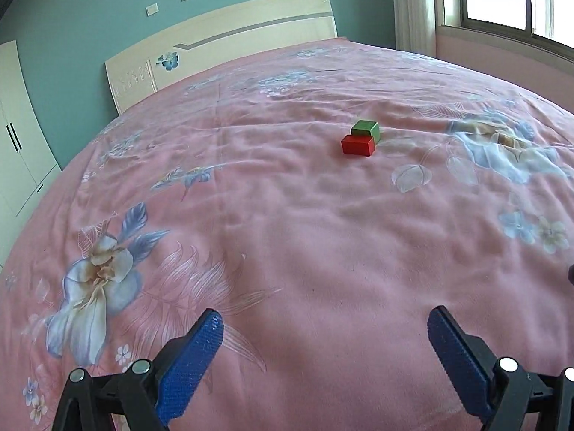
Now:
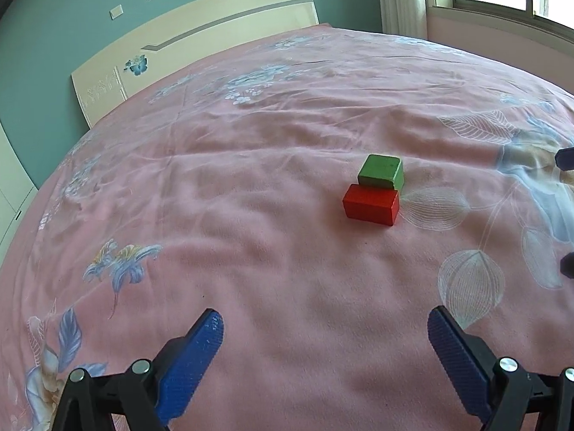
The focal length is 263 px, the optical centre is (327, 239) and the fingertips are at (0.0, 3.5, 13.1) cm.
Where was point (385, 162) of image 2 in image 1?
[367, 123]
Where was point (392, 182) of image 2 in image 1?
[370, 132]
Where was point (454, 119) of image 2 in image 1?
[422, 107]
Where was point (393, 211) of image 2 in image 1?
[369, 146]
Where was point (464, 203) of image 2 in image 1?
[413, 144]
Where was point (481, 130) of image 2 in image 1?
[440, 113]
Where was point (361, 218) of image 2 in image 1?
[352, 153]
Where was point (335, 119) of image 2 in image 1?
[341, 106]
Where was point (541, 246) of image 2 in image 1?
[462, 165]
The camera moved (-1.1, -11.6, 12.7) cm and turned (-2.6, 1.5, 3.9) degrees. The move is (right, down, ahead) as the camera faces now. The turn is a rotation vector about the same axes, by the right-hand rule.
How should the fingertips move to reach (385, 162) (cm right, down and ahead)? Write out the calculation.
In image 1: (367, 123)
Lens distortion: too large to triangulate
Depth by eye ≈ 20.2 cm
Right of the camera ≈ 4.7 cm
Down from the camera ≈ -6.1 cm
From the fingertips = (right, down, depth) − fingertips = (4.7, -6.1, 20.2) − (0.0, 3.5, 13.1) = (4.7, -9.6, 7.1) cm
Between the fingers? no
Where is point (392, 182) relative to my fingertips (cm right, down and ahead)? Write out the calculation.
In image 1: (370, 132)
Lens distortion: too large to triangulate
Depth by eye ≈ 19.0 cm
Right of the camera ≈ 4.9 cm
Down from the camera ≈ -4.2 cm
From the fingertips = (right, down, depth) − fingertips = (4.9, -4.2, 19.0) − (0.0, 3.5, 13.1) = (4.9, -7.7, 5.9) cm
Between the fingers? no
